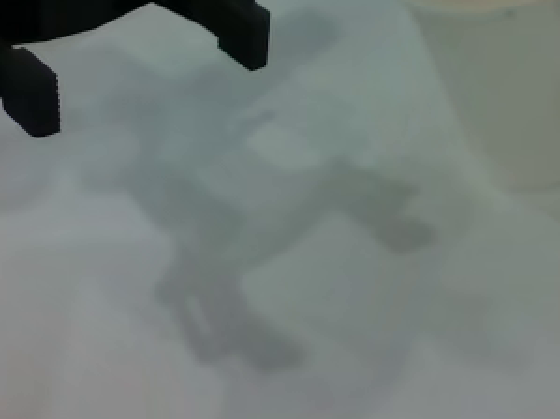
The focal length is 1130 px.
- Which is nearer to us in this shot, point (515,354) or point (58,302)? Reply in plain English.
- Comparing point (515,354) and point (58,302), the smaller distance from the camera belongs to point (515,354).
- Next: point (231,240) or point (551,77), which is closer to the camera? Reply in plain English.
- Of the two, point (231,240) and point (551,77), the one nearest the camera is point (551,77).
- What's the range from the camera to point (118,378) (mm)? Reply in plain English.
- In this image, the depth of point (118,378) is roughly 402 mm.
- Which one is more in the foreground, point (532,0) or point (55,406)? Reply in plain English.
- Looking at point (532,0) and point (55,406), the camera sits closer to point (532,0).
